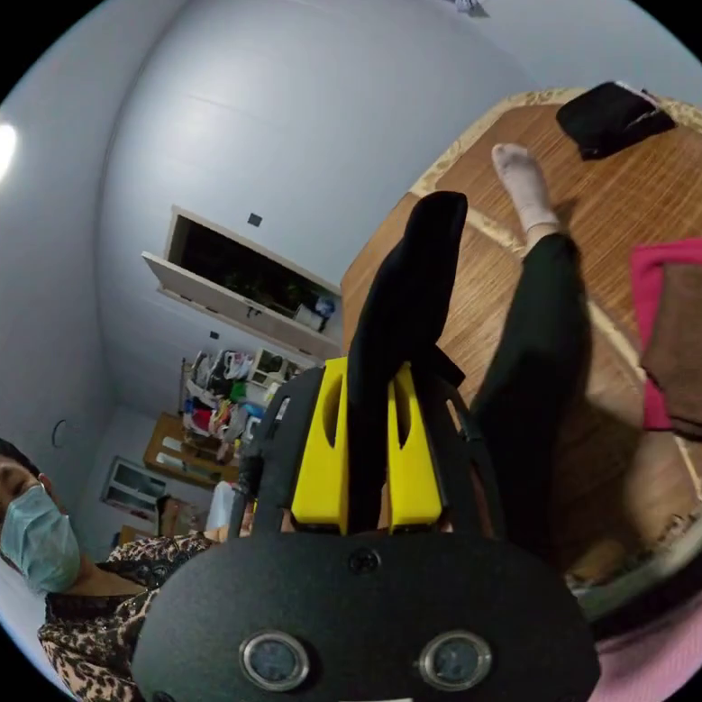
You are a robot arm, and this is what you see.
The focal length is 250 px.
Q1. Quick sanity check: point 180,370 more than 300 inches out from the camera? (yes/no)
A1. no

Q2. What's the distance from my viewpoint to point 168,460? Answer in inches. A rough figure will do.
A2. about 151 inches

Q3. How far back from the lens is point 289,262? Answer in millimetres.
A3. about 2828 millimetres

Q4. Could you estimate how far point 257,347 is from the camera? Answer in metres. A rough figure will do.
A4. about 3.43 metres

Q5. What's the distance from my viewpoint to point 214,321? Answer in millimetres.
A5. about 3130 millimetres

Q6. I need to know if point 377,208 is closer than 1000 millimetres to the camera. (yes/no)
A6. no

